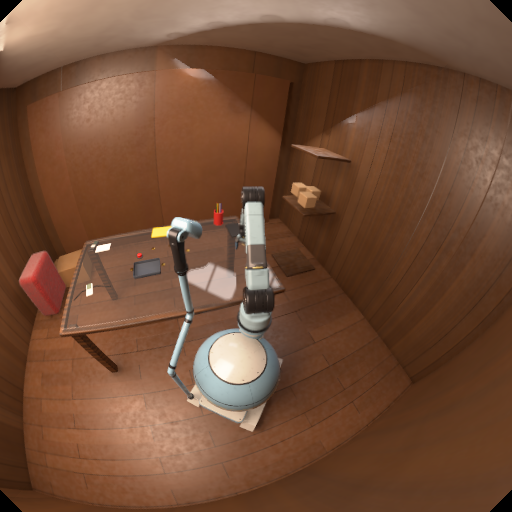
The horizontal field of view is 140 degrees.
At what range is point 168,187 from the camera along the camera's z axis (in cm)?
246.1

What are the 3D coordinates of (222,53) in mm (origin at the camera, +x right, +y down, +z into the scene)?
(-400, -2419, 1634)

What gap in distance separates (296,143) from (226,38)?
5.871 feet

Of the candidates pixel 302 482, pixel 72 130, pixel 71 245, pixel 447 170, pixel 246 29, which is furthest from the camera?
pixel 71 245

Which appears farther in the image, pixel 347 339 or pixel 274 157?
pixel 274 157

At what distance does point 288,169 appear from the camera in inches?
121.16

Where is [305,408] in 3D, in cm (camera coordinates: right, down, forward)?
(40.6, 125.2, 136.3)

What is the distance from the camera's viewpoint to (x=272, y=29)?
1.05 metres

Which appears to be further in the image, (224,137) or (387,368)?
(224,137)

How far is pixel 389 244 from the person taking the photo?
5.644 feet

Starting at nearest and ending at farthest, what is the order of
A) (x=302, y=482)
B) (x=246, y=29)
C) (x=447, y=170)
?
1. (x=302, y=482)
2. (x=447, y=170)
3. (x=246, y=29)

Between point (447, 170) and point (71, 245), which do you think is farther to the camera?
point (71, 245)

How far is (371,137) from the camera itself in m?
1.60

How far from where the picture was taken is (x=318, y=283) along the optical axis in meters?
2.52

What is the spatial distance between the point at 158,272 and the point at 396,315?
7.116ft

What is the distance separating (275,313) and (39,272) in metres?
2.62

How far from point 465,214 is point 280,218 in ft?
9.54

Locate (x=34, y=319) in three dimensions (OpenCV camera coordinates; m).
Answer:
(-2.684, 0.770, 1.409)

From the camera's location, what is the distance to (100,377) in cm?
127.0

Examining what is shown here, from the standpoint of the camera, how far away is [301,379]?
157.2 centimetres

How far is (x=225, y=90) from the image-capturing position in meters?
1.92

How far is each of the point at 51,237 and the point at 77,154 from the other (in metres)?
1.41

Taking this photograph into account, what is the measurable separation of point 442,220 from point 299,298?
1680 millimetres
